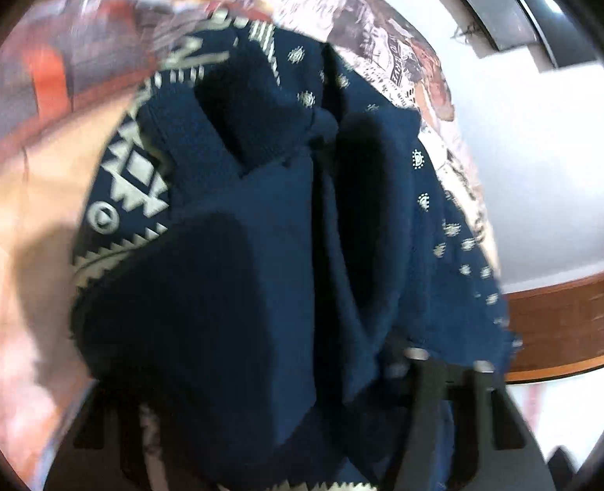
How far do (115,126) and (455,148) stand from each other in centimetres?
55.1

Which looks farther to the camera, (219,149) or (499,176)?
(499,176)

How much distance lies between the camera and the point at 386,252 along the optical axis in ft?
0.282

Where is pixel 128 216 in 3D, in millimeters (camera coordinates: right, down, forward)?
(-74, -12, 82)

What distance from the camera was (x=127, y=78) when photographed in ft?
0.243

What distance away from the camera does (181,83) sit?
90mm

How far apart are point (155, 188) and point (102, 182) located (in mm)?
27

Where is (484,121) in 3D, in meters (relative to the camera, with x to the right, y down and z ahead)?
(0.980, -0.662, 0.879)

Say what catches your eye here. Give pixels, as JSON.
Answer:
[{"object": "wooden panel", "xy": [560, 326]}, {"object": "bunched navy sweater", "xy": [258, 267]}]

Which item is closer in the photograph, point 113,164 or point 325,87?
point 113,164

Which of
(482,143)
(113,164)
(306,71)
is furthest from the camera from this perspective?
(482,143)

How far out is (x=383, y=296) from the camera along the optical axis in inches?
3.40

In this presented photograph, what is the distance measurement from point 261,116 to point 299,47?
7.8 centimetres

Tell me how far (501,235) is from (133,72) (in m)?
2.032

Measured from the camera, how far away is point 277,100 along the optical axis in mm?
87

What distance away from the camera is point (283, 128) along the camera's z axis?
0.090m

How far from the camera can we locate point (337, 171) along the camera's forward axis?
98 mm

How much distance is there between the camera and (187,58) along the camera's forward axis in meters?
0.091
